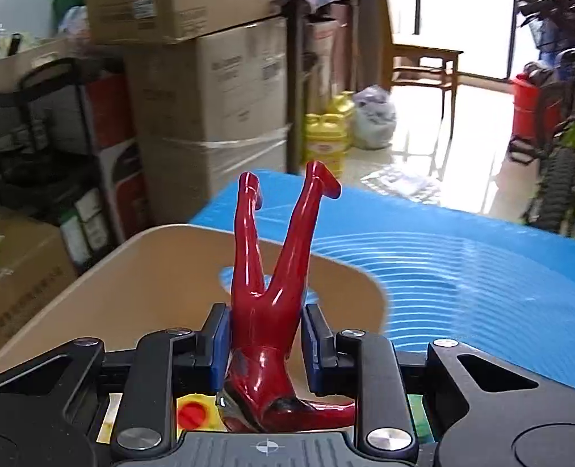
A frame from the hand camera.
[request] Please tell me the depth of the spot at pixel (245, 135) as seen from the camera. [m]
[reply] Estimated at 1.116 m.
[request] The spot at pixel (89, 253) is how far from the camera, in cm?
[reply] Close to 112.4 cm.
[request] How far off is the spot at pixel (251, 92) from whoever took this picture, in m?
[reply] Somewhere near 1.074 m.
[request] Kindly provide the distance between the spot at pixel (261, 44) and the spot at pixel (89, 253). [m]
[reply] Just about 0.757 m.
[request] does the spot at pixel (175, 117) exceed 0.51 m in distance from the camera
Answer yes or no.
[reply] yes
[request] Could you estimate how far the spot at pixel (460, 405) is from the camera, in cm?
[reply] About 6.9 cm from the camera.
